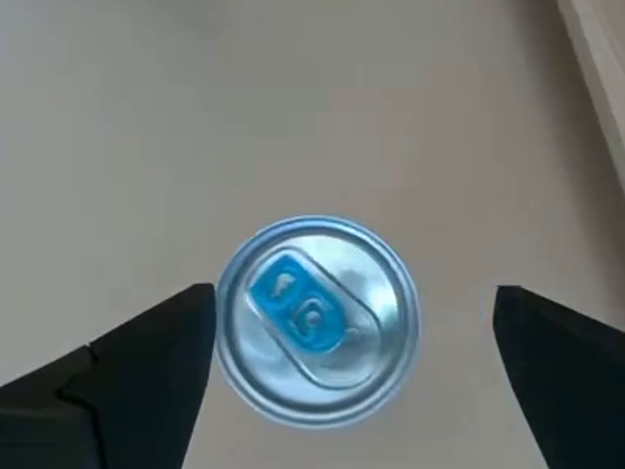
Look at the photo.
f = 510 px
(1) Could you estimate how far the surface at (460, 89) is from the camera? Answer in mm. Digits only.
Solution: 262
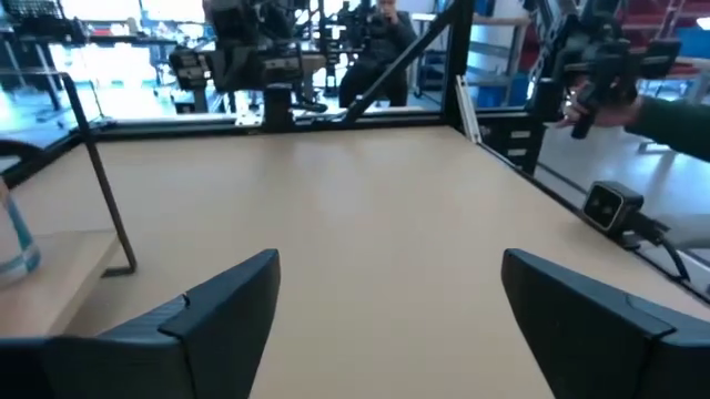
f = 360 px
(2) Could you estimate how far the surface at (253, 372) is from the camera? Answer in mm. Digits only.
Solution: 88
